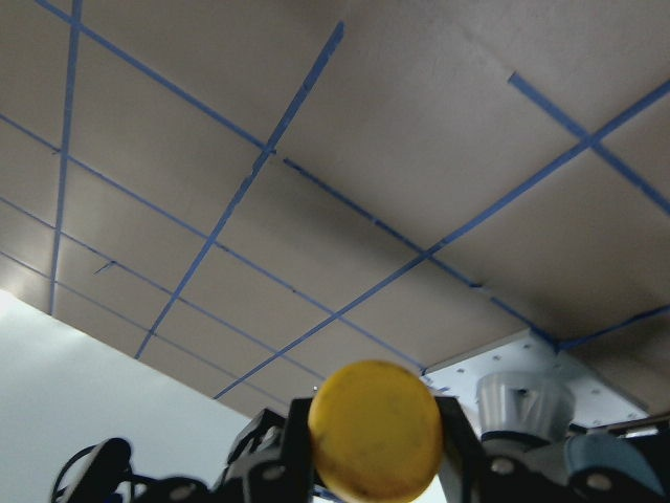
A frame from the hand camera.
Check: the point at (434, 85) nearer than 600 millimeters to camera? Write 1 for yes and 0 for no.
1

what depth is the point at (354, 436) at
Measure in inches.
5.3 inches

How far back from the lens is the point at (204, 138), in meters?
0.593 meters

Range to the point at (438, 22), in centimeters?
40.5 centimeters

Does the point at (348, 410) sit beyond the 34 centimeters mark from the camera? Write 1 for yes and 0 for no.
0

